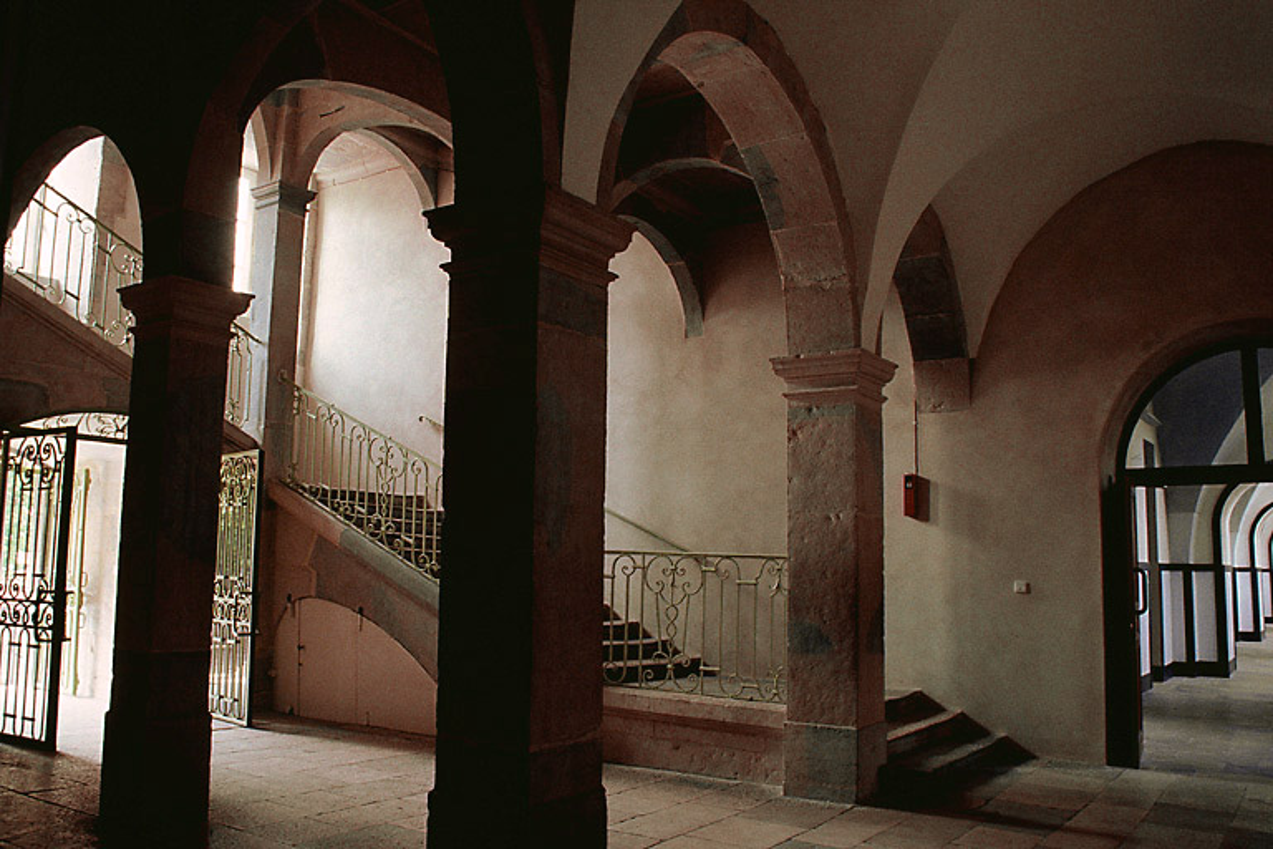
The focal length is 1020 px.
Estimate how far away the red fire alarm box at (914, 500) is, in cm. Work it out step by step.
Endpoints: (916, 474), (916, 521)
Actual size ≈ 37.8 cm
Size in pixels = 521 − 474 = 47 px
Depth = focal length × actual size / size in pixels = 1020 × 37.8 / 47 = 820.3 cm
